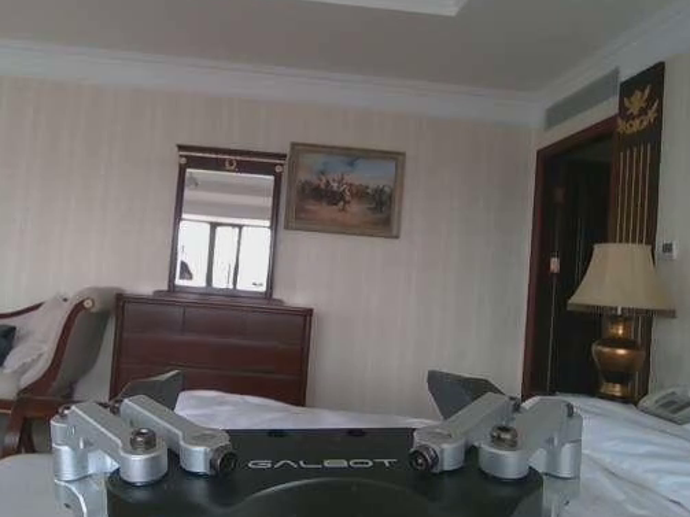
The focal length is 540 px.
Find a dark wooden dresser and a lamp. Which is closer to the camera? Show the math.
Dark wooden dresser: pixel (233, 346), depth ~ 318.9 cm
Lamp: pixel (620, 285), depth ~ 239.6 cm
Depths: 239.6 < 318.9
Closer to the camera: lamp
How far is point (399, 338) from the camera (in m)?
3.735
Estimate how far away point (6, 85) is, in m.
3.662
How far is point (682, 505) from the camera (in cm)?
114.1
